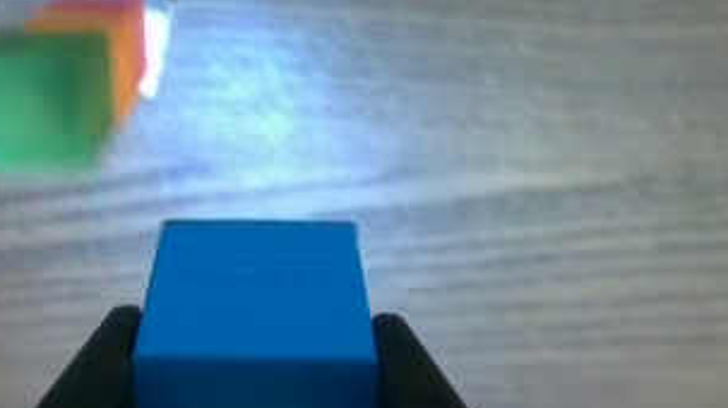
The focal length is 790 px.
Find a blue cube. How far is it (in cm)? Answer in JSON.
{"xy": [258, 354], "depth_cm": 8.1}
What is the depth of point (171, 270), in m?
0.094
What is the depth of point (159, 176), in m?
0.277
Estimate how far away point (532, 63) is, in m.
0.261
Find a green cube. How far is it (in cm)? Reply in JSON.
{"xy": [39, 73], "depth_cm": 16.5}
